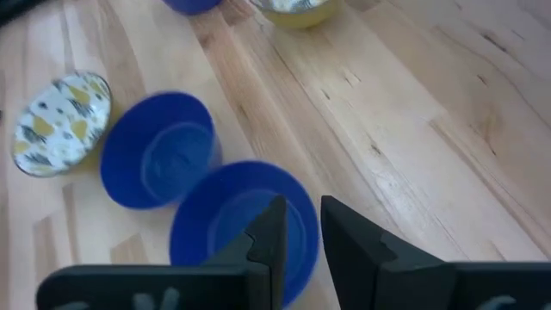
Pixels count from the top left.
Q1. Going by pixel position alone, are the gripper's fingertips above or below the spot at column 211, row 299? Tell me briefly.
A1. The gripper's fingertips appear above the spot at column 211, row 299 in the picture.

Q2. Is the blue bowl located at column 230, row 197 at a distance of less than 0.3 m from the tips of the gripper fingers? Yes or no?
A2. yes

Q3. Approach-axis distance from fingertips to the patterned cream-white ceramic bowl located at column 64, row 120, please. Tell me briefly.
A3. 0.223 m forward.

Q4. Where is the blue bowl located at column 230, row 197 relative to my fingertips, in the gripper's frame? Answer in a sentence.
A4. Go 0.054 m left, 0.071 m down and 0.133 m forward.

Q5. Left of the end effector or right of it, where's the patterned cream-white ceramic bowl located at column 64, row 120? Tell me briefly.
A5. Should be left.

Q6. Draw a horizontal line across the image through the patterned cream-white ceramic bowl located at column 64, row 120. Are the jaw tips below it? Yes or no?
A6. Yes.

